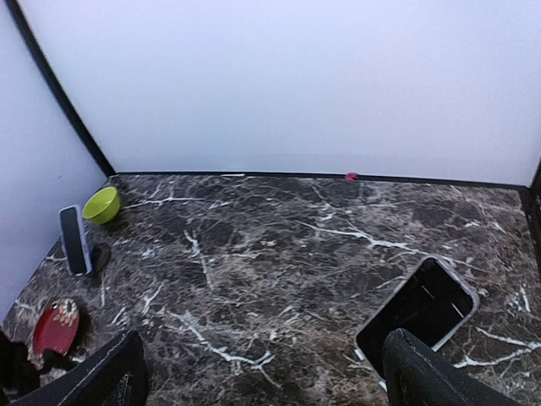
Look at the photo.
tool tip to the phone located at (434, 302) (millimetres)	215
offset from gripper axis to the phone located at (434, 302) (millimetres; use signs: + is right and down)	(162, 95)
